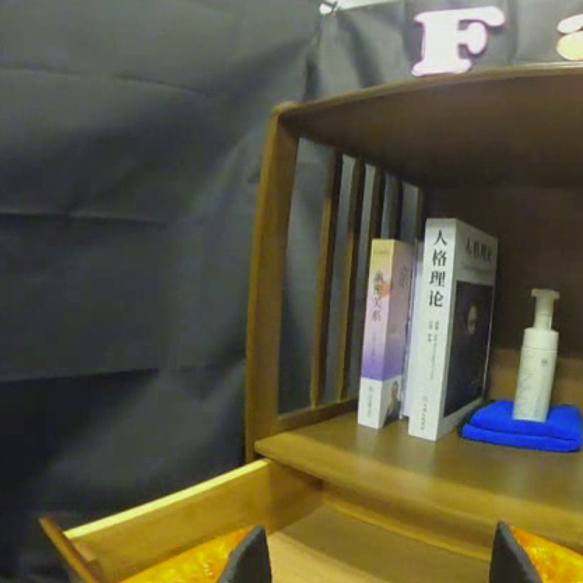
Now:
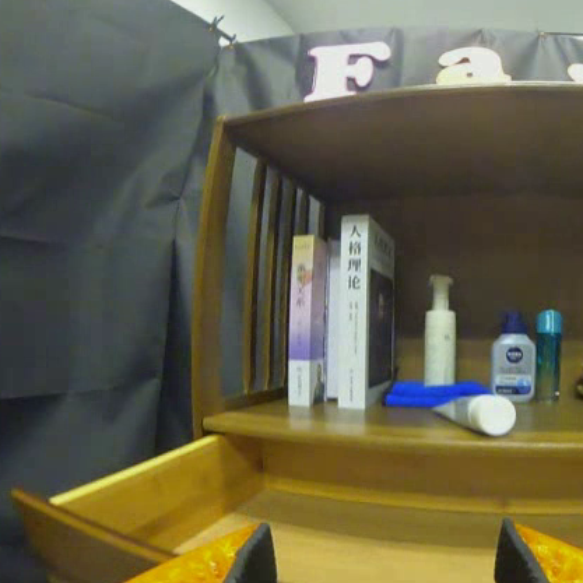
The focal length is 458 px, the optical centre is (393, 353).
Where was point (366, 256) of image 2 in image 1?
[453, 267]
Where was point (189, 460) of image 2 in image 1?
[231, 487]
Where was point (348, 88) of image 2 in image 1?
[461, 57]
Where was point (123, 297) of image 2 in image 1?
[223, 276]
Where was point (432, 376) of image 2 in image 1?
[522, 406]
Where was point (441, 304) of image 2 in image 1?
[543, 321]
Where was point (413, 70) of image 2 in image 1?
[530, 37]
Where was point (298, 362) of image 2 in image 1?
[369, 381]
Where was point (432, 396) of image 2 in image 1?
[515, 433]
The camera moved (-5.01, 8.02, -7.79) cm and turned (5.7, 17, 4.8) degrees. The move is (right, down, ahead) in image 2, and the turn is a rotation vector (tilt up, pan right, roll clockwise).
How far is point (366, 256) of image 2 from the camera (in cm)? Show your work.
Match in image 1: (453, 267)
Lens distortion: too large to triangulate
Depth ≈ 54.2 cm
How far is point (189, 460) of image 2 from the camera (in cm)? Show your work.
Match in image 1: (231, 487)
Lens distortion: too large to triangulate
Depth ≈ 38.8 cm
